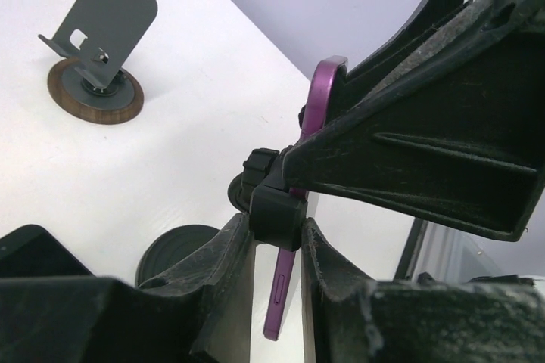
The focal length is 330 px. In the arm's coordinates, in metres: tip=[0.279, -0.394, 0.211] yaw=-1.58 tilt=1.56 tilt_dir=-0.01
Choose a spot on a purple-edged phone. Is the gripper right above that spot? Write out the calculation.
Purple-edged phone: pixel (331, 66)
Going straight down, the gripper lands at: (277, 221)
Gap right in the image ≈ -0.014 m (as if seen from straight overhead; perspective puts the point's pixel right of the landing spot)
Gap up in the image ≈ 0.030 m
Image right, in the arm's axes = (cos(yaw), sin(yaw)) = (cos(-1.58), sin(-1.58)) = (-0.009, -1.000)
Image up, in the arm's axes = (-sin(yaw), cos(yaw)) = (1.000, -0.009)
Move = gap right × image right + gap up × image up = -0.014 × (-0.009, -1.000) + 0.030 × (1.000, -0.009) = (0.030, 0.014) m
Target = tip + move = (0.279, -0.394) + (0.030, 0.014) = (0.309, -0.380) m
Length of the move = √(0.030² + 0.014²) = 0.033 m
Lined up (within 0.02 m)? 0.033 ≥ 0.02, so no
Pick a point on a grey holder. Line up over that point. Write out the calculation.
Grey holder: pixel (110, 23)
Going straight down, the gripper lands at: (277, 221)
Gap right in the image ≈ -0.131 m
Gap up in the image ≈ 0.220 m
Image right, in the arm's axes = (cos(yaw), sin(yaw)) = (cos(-1.58), sin(-1.58)) = (-0.009, -1.000)
Image up, in the arm's axes = (-sin(yaw), cos(yaw)) = (1.000, -0.009)
Move = gap right × image right + gap up × image up = -0.131 × (-0.009, -1.000) + 0.220 × (1.000, -0.009) = (0.221, 0.129) m
Target = tip + move = (0.279, -0.394) + (0.221, 0.129) = (0.500, -0.265) m
Length of the move = √(0.221² + 0.129²) = 0.256 m
Lined up to begin with (within 0.02 m)? 0.256 ≥ 0.02, so no
